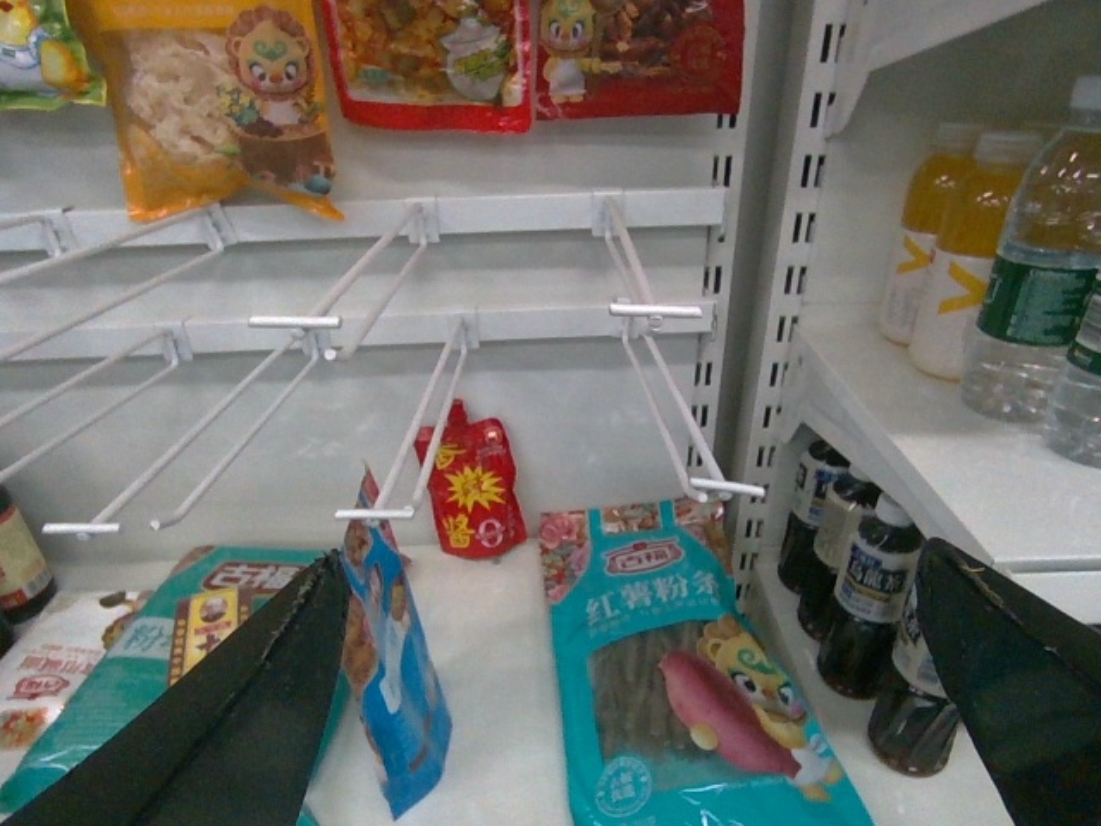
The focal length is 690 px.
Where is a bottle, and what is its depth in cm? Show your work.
Position in the image: (972, 219)
Edges: (925, 370), (1009, 132)
Apparent size = √((1009 - 925)² + (370 - 132)²) = 252 px
Actual size ≈ 17.8 cm
Distance = focal length × actual size / apparent size = 690 × 17.8 / 252 = 48.7 cm
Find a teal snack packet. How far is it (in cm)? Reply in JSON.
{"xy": [47, 73], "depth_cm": 44.9}
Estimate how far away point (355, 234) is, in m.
0.555
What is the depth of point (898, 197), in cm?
59.6
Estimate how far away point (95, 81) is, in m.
0.466
